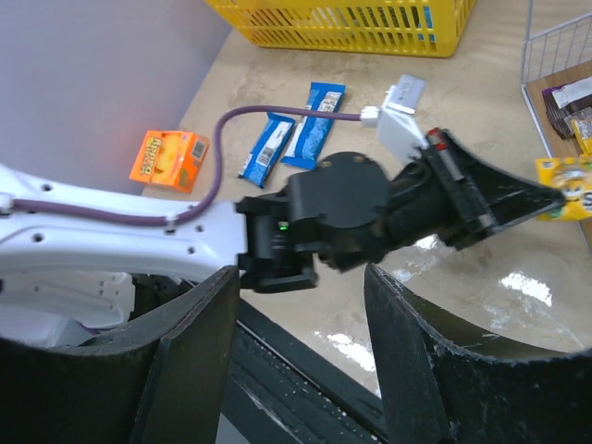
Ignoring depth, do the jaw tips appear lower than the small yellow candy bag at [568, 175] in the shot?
yes
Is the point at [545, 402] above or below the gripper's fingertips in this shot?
below
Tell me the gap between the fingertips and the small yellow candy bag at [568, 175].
around 29.1 cm
